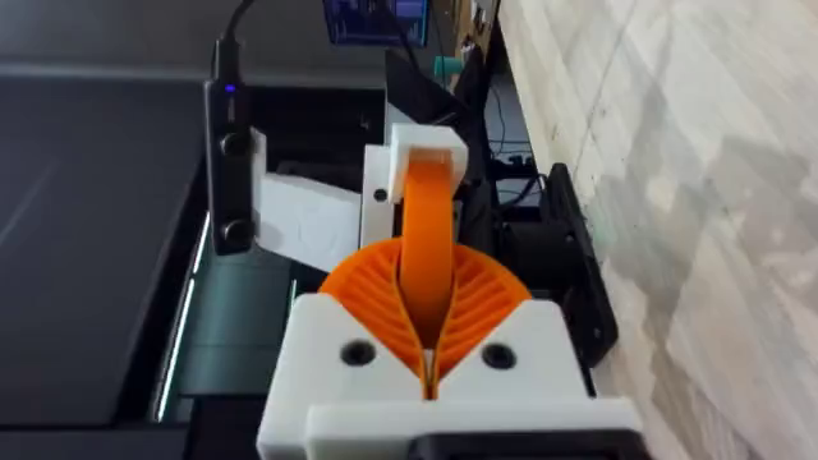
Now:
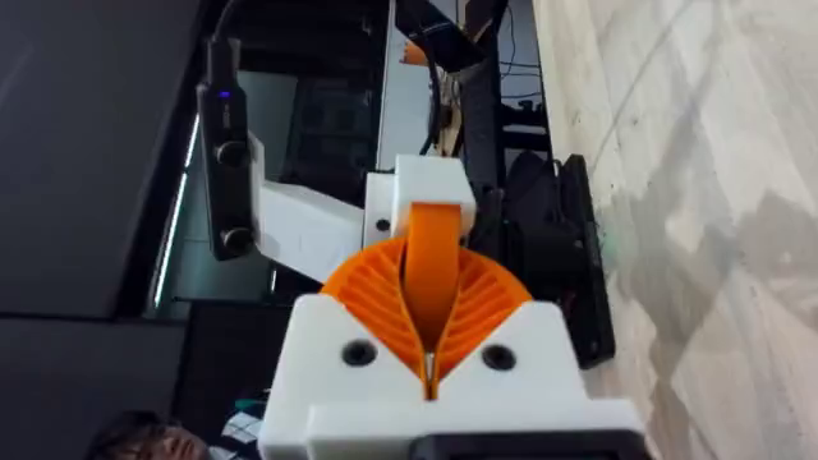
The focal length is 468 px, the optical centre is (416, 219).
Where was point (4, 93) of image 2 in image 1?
[23, 204]
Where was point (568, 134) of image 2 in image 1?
[549, 150]
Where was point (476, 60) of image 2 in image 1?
[464, 122]
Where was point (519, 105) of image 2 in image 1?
[509, 160]
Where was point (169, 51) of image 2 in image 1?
[180, 155]
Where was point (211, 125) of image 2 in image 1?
[215, 120]
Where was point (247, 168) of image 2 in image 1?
[249, 159]
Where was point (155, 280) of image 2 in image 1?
[158, 380]
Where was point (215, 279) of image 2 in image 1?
[222, 377]
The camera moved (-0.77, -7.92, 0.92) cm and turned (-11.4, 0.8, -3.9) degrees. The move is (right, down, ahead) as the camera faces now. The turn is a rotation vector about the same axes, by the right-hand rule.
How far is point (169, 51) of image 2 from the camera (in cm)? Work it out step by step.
Same point in image 1: (180, 155)
Lens distortion: small
Without the rotation = (180, 155) rotated by (11.4, -0.8, 3.9) degrees = (167, 38)
Parallax in y = 38 - 51 = -13 px
Pixels from centre = 38 - 219 = -181 px
Depth = (focal length · move down - pixels from centre · move ahead) / parallax = (468 · (-7.92) - (-181) · 0.92) / (-13) = (-3706.56 - (-166.52)) / (-13) = -3540.04 / (-13) = 272.3 cm
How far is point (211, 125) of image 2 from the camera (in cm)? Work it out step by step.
Same point in image 1: (215, 120)
Lens distortion: small
Without the rotation = (215, 120) rotated by (11.4, -0.8, 3.9) degrees = (204, 1)
Parallax in y = 1 - 125 = -124 px
Pixels from centre = 1 - 219 = -218 px
Depth = (focal length · move down - pixels from centre · move ahead) / parallax = (468 · (-7.92) - (-218) · 0.92) / (-124) = (-3706.56 - (-200.56)) / (-124) = -3506 / (-124) = 28.3 cm
